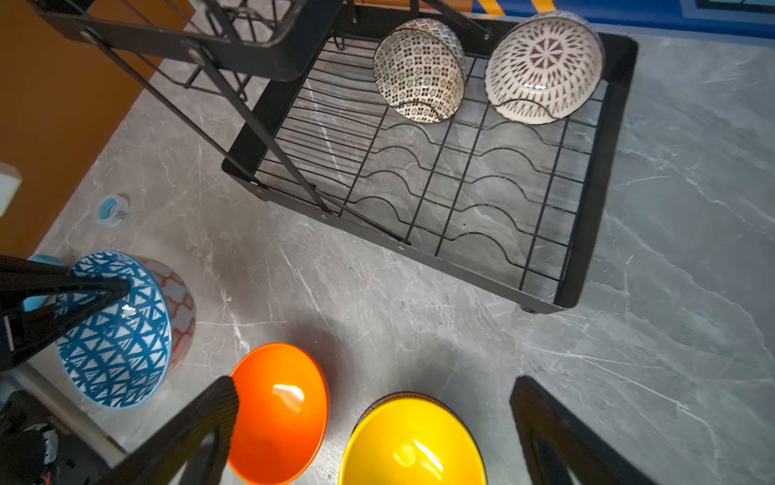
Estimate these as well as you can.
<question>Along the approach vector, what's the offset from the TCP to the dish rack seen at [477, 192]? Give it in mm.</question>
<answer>258 mm</answer>
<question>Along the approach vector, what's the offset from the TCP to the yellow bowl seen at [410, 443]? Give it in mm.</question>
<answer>79 mm</answer>
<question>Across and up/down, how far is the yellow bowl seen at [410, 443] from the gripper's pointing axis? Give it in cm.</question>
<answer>right: 2.7 cm; down: 17.5 cm</answer>
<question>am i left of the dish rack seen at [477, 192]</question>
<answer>yes</answer>
